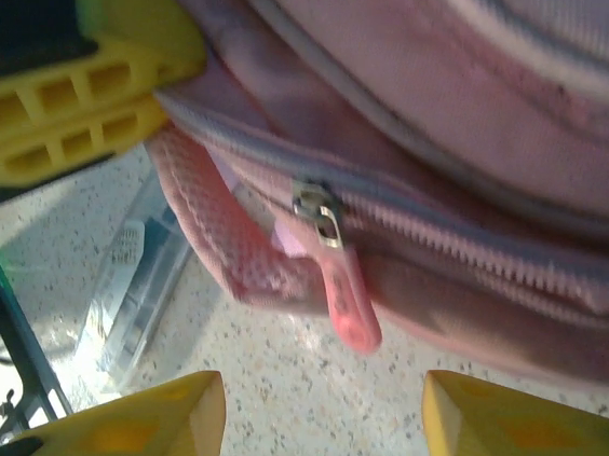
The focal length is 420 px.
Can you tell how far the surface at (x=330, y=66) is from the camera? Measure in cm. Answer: About 10.8 centimeters.
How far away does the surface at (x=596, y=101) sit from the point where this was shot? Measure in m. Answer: About 0.081 meters.
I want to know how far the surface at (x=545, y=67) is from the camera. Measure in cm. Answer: It's about 8.4 centimeters away.
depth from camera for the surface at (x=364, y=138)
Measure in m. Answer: That's 0.104 meters.
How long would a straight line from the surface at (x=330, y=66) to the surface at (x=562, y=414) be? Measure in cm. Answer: They're about 9.0 centimeters apart.
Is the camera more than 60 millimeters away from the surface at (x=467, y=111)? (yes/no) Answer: Yes
